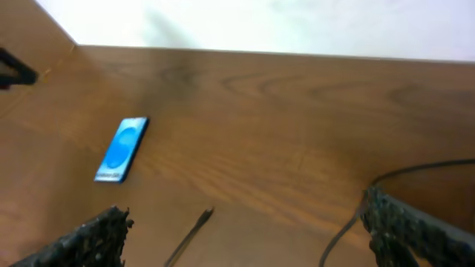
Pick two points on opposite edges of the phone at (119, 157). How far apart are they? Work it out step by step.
Physical span ≈ 15.3 cm
Opposite edges: (108, 181), (138, 117)
Apparent span = √((138 - 108)² + (181 - 117)²) = 71 px
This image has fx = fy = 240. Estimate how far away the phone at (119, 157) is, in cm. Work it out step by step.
Distance from the camera = focal length × physical span / apparent span = 240 × 15.3 / 71 = 51.7 cm
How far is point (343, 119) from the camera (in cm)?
41.1
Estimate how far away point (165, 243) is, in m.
0.378
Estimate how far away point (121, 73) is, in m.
0.701
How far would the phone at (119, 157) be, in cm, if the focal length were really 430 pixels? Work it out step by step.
Distance from the camera = focal length × physical span / apparent span = 430 × 15.3 / 71 = 92.7 cm
